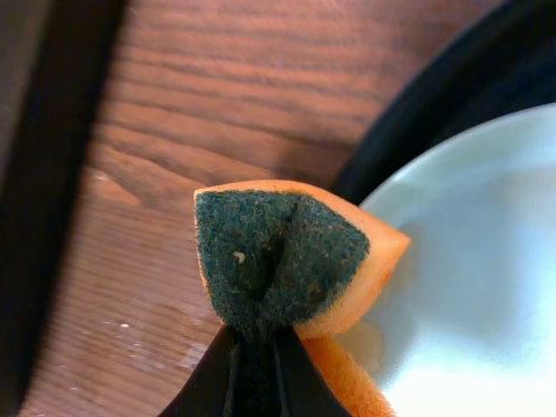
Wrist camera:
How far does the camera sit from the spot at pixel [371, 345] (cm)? I'd say 12.9 centimetres.
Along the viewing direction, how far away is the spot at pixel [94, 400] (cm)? Roughly 15.5 centimetres from the viewpoint.
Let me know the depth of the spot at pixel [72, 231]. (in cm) Looks like 16.9 centimetres.
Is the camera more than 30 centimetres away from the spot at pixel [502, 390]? No
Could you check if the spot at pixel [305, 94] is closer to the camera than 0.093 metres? No
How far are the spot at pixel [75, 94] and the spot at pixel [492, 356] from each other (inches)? Around 7.5 inches, point to point.
